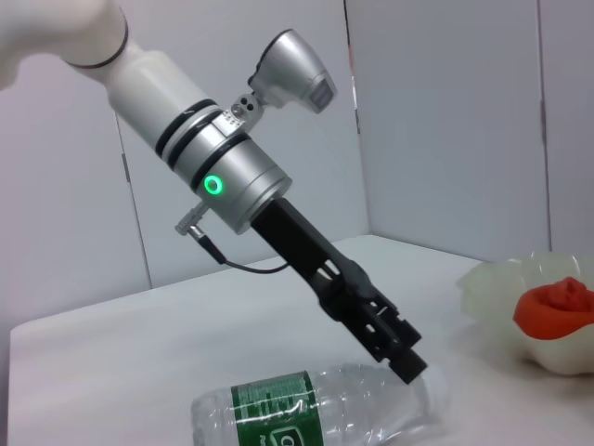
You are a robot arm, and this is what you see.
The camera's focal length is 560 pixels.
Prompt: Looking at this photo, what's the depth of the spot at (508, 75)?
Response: About 0.666 m.

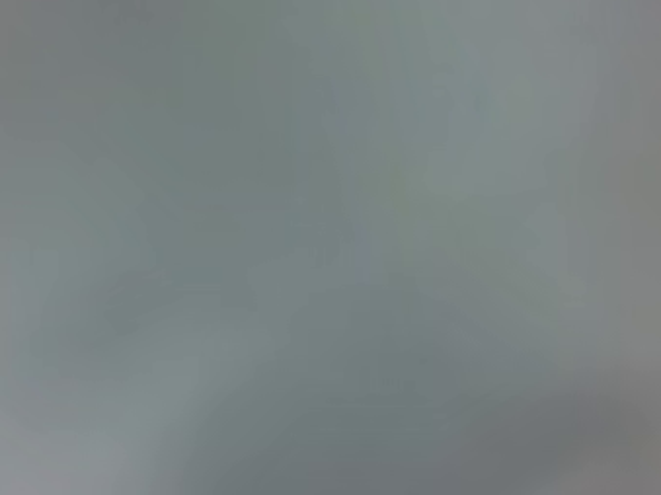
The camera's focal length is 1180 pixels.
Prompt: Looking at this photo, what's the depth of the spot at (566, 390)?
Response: About 0.204 m.

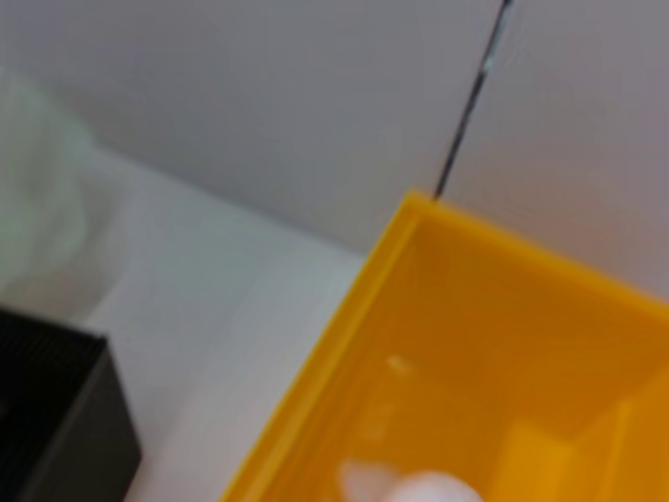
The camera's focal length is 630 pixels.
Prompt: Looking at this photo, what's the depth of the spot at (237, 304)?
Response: About 0.372 m.

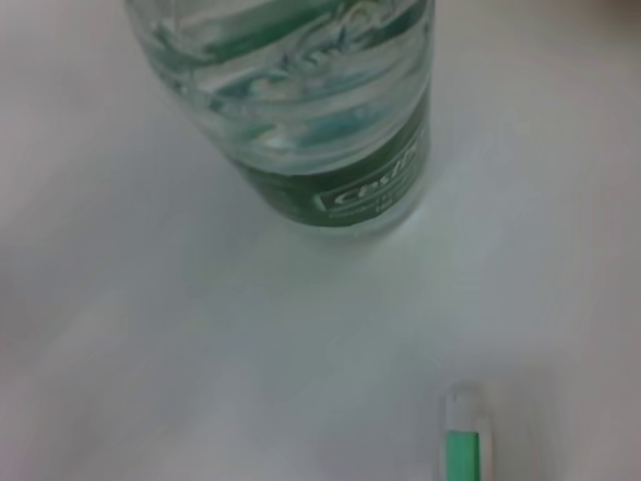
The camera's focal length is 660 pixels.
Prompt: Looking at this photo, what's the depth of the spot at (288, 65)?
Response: About 0.114 m.

